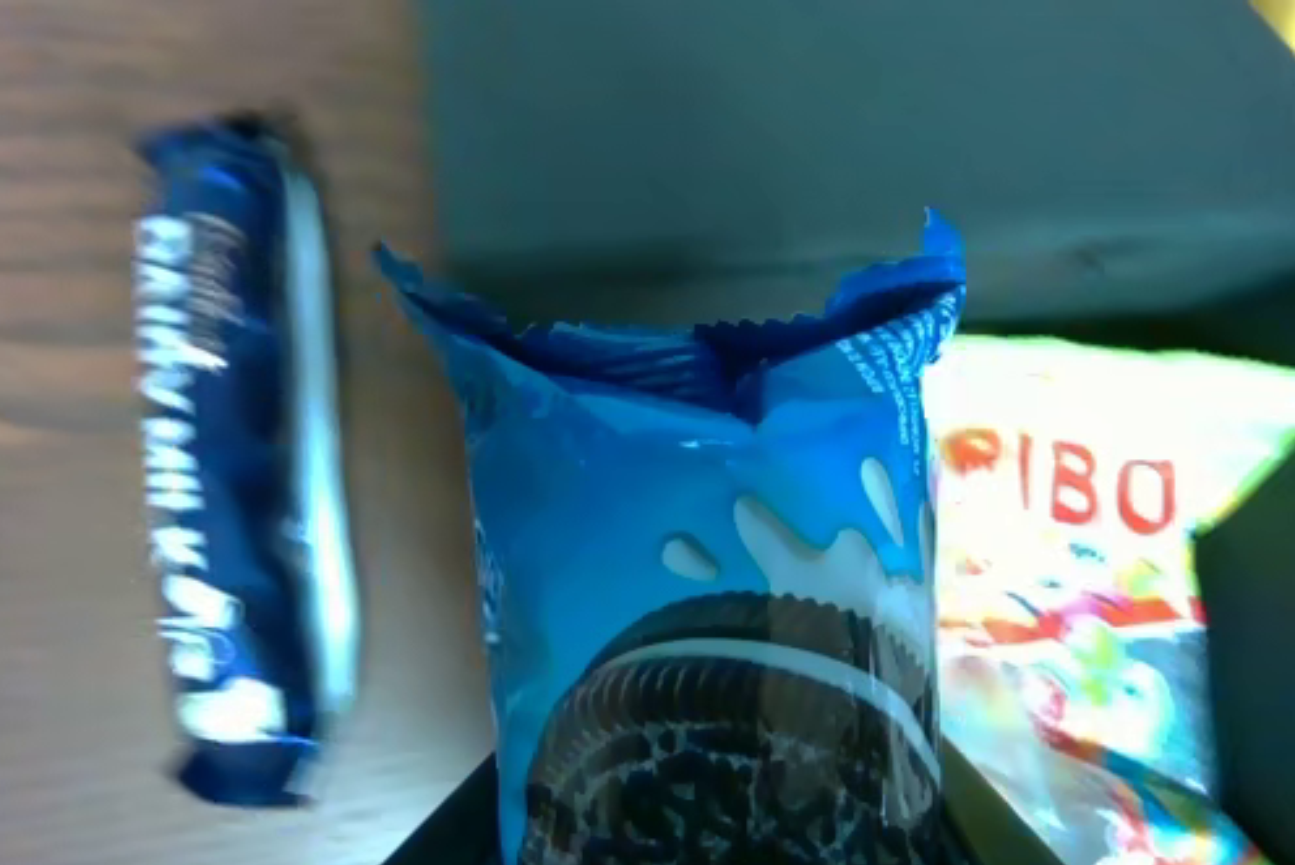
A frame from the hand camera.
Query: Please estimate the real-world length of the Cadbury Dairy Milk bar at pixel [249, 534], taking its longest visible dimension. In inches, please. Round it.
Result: I'd say 6 inches.
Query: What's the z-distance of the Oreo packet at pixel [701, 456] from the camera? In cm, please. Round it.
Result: 6 centimeters from the camera.
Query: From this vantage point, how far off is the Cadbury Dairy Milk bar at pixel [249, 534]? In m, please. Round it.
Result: The camera is 0.18 meters from the Cadbury Dairy Milk bar at pixel [249, 534].
